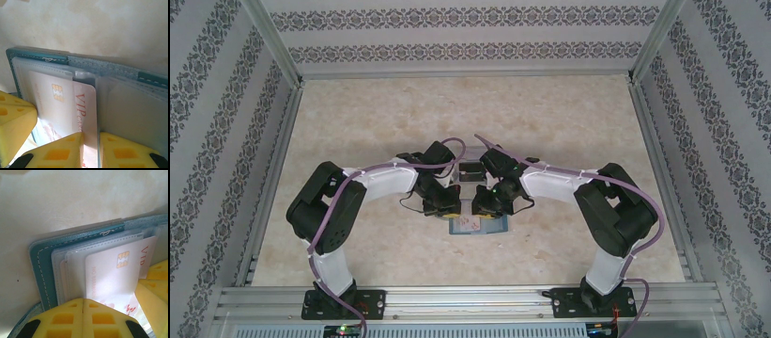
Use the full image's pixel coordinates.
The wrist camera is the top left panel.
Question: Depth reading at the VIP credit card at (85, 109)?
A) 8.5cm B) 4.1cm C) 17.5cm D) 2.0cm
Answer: A) 8.5cm

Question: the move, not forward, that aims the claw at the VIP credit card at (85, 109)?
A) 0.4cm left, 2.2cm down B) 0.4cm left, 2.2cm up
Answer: B) 0.4cm left, 2.2cm up

